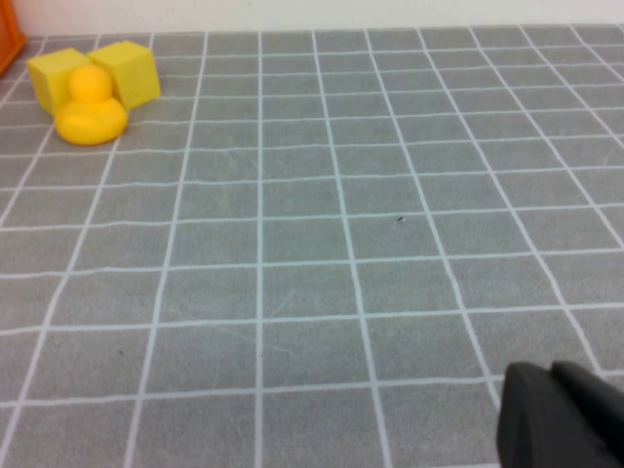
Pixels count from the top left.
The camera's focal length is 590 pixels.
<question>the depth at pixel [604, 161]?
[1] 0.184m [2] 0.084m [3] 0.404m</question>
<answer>[3]</answer>
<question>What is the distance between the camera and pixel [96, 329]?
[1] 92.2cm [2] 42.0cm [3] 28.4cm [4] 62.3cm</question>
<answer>[3]</answer>
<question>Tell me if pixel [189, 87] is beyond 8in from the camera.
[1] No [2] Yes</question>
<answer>[2]</answer>
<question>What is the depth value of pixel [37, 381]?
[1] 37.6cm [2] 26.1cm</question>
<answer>[2]</answer>
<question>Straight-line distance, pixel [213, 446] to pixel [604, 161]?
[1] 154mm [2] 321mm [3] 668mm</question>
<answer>[2]</answer>
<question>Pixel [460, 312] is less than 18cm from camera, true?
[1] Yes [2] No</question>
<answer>[2]</answer>
